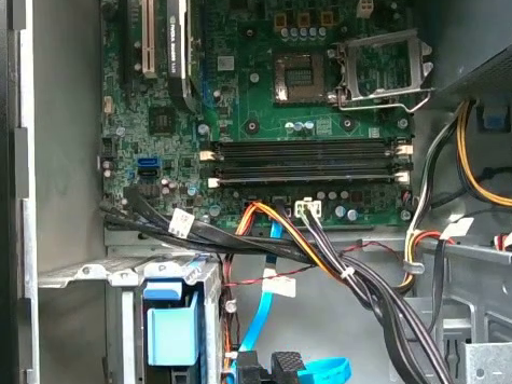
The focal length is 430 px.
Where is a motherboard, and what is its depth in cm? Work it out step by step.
Pixel: (266, 69)
Edges: (102, 85), (421, 85)
Apparent size = 421 - 102 = 319 px
Actual size ≈ 24.4 cm
Distance from the camera = focal length × actual size / apparent size = 430 × 24.4 / 319 = 32.9 cm
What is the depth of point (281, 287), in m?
0.290
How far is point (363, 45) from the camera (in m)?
0.332
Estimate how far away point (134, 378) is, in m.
0.201
